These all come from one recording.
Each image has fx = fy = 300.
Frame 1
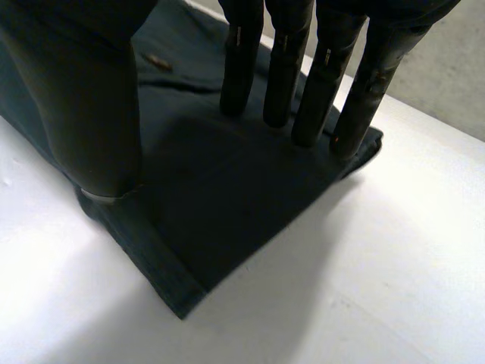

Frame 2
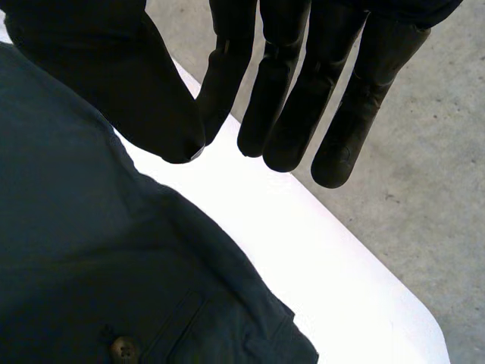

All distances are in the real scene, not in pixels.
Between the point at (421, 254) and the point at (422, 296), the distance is 0.088 m.
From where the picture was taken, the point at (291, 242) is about 0.436 m away.
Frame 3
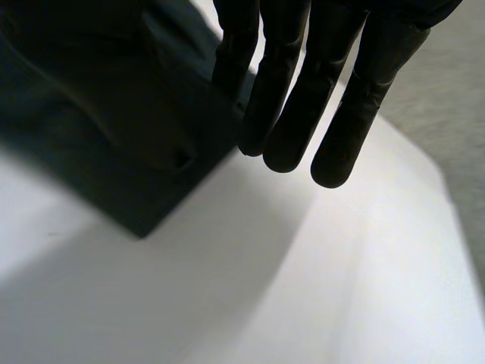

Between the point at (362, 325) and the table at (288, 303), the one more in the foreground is the table at (288, 303).
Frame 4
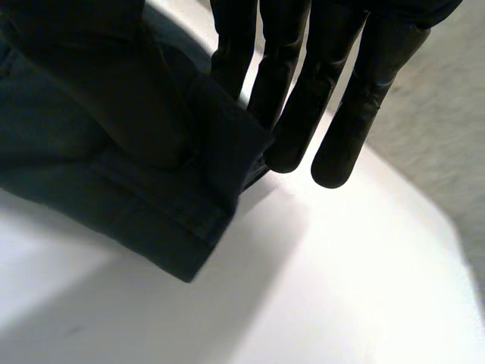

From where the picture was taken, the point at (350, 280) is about 0.223 m away.
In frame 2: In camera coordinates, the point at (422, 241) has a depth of 0.571 m.
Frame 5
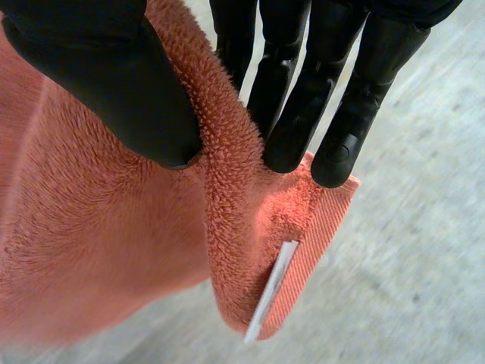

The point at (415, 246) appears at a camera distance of 0.516 m.
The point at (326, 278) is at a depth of 0.510 m.
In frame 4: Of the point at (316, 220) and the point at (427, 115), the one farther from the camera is the point at (427, 115).
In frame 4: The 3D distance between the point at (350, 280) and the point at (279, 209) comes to 0.076 m.
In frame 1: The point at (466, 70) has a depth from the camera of 0.509 m.
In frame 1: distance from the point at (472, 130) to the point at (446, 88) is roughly 0.088 m
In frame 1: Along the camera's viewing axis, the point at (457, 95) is 0.528 m out.
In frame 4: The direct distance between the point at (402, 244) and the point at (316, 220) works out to 0.136 m.
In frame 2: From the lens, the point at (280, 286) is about 0.346 m away.
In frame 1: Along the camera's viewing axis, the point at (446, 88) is 0.533 m out.
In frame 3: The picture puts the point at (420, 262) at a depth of 0.249 m.
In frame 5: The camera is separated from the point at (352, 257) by 0.519 m.
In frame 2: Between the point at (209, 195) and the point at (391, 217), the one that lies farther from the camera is the point at (391, 217).
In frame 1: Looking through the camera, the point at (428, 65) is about 0.536 m away.
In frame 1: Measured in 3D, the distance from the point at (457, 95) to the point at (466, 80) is 0.026 m.
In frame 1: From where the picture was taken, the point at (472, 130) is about 0.532 m away.
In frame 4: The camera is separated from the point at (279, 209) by 0.241 m.
